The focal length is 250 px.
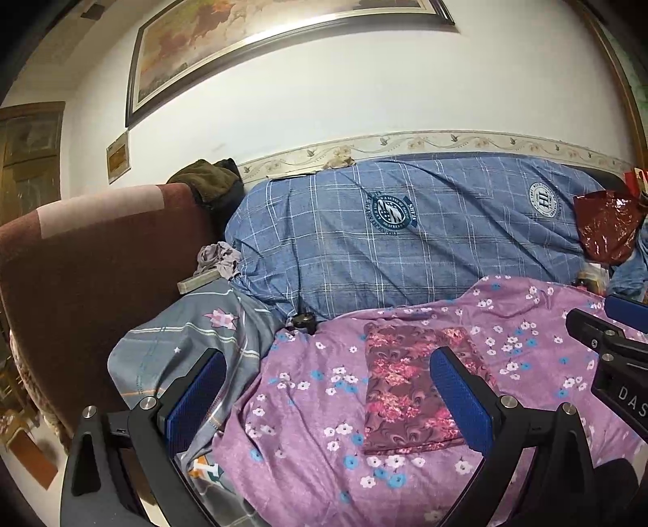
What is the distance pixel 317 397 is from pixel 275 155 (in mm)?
927

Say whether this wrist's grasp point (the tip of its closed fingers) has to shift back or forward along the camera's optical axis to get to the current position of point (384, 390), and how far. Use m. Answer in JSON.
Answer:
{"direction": "forward", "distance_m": 0.230}

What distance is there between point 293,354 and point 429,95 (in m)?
1.07

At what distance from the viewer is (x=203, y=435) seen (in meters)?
0.31

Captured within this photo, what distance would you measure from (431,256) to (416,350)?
31.9 centimetres

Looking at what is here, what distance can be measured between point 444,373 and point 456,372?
0.01 m

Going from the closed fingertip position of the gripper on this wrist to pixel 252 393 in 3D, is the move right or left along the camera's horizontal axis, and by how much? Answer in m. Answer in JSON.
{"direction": "left", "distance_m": 0.146}

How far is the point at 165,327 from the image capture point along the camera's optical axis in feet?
1.62

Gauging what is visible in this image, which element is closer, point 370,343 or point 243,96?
point 370,343

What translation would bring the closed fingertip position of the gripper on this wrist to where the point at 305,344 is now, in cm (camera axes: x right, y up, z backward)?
(-5.2, -12.6, -44.5)

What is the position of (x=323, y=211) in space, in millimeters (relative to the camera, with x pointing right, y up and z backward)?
(-11, 192, -720)

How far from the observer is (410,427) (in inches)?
11.55

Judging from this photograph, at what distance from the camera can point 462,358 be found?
0.37m

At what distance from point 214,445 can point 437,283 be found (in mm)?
639

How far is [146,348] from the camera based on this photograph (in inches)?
16.07

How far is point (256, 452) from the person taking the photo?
28.3cm

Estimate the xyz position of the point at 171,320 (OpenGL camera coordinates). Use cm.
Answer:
(-38.5, -10.8, -52.3)

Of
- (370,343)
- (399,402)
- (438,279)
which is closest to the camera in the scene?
(399,402)

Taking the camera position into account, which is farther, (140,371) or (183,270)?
(183,270)

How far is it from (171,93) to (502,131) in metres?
1.67

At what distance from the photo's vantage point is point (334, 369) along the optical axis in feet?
1.57

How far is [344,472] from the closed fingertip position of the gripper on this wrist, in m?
0.27

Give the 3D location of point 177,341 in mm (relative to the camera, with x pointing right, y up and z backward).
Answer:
(-309, -134, -439)

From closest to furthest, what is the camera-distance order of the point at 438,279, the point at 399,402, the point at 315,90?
1. the point at 399,402
2. the point at 438,279
3. the point at 315,90

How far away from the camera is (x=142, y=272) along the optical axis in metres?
0.56

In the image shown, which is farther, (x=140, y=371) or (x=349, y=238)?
(x=349, y=238)

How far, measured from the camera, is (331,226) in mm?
713
